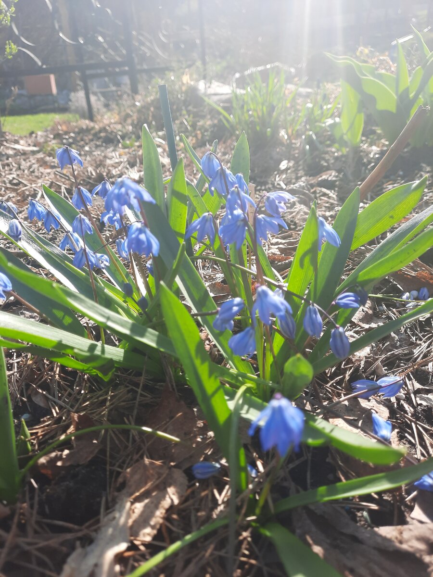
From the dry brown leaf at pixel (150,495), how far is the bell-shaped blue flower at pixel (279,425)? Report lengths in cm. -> Approx. 7.9 cm.
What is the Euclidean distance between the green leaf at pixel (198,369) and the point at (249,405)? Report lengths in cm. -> Approx. 2.5 cm.
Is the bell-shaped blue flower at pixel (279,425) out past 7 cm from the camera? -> Yes.
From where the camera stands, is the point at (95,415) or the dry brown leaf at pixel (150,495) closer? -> The dry brown leaf at pixel (150,495).
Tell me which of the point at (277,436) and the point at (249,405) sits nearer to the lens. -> The point at (277,436).
